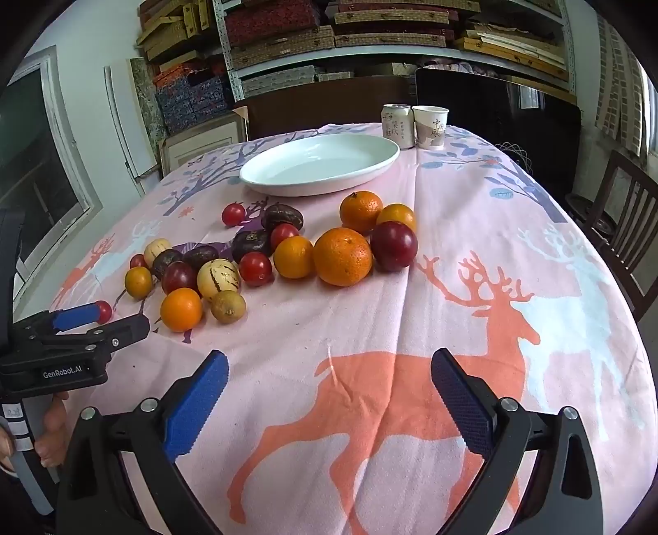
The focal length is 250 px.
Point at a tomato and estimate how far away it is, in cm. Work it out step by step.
Pixel: (254, 264)
Edges: (252, 251), (259, 285)
Apparent size = sqrt((259 - 252)^2 + (285 - 251)^2) = 35 px
Real size ≈ 3.0 cm
Depth = focal length * real size / apparent size = 250 * 3.0 / 35 = 21.4 cm
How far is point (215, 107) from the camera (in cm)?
112.4
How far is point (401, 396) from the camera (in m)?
0.13
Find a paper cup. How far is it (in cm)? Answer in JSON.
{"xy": [430, 117], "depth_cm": 36.7}
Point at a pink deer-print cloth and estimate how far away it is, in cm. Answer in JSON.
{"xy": [330, 429], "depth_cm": 12.5}
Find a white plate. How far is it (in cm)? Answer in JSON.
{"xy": [332, 162], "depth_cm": 40.4}
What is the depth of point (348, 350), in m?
0.16
